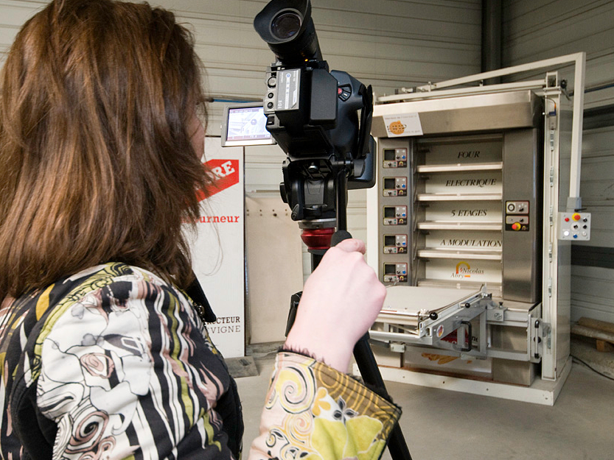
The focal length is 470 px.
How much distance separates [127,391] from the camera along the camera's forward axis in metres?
0.49

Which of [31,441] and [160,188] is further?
[160,188]

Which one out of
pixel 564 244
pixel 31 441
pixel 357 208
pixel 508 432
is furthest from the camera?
pixel 357 208

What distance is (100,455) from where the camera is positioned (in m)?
0.49

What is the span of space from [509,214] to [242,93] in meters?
2.57

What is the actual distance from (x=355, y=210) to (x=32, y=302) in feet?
14.3

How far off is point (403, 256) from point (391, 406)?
293 cm

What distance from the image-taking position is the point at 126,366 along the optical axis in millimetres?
493

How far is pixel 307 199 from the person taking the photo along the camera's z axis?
1.12m

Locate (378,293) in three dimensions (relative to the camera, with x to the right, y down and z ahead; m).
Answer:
(0.10, 0.09, 0.66)

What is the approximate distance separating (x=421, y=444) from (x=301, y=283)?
6.27 ft

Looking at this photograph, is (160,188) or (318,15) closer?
(160,188)

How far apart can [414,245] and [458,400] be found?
1.11m

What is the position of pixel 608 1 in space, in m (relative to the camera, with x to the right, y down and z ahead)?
(2.44, -1.86, 3.94)

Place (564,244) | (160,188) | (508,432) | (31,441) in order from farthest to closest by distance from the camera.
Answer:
(564,244) > (508,432) > (160,188) > (31,441)

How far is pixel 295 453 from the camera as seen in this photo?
1.80 ft

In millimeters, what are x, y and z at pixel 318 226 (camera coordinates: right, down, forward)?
(26, -8, 1065)

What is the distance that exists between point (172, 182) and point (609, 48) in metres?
4.39

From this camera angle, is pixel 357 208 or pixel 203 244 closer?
pixel 203 244

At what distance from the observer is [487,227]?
10.9 feet

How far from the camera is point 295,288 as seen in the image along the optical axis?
430cm

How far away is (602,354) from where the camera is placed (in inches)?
152

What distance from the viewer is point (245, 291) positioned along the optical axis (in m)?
4.22
